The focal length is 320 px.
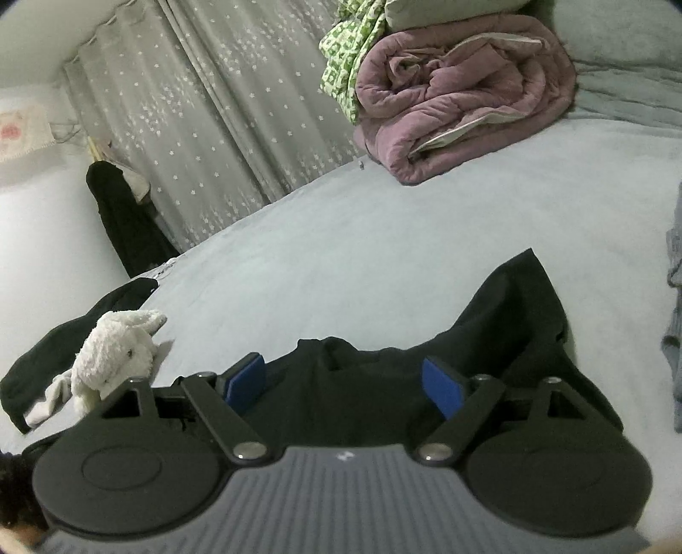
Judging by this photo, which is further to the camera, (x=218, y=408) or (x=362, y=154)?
(x=362, y=154)

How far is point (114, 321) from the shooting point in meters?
0.385

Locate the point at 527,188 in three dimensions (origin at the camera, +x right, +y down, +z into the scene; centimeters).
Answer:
(23.1, -11.7, 33.5)

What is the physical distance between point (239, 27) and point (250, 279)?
203.5cm

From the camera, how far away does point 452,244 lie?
320 mm

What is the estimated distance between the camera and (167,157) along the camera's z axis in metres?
1.905

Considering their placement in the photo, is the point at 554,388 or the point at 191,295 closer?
the point at 554,388

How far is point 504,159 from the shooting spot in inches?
17.87

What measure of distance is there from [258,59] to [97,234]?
166.8 centimetres

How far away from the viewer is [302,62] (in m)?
1.674

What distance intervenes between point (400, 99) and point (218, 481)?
2.047 ft

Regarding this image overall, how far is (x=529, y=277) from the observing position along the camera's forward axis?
18.0cm

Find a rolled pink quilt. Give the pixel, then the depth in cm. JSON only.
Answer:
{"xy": [452, 107], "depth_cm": 49.8}

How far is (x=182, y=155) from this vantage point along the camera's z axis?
75.22 inches

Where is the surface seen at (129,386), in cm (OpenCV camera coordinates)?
(-6.7, 3.3, 7.9)

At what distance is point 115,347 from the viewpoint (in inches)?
14.14

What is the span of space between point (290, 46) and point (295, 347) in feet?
6.849
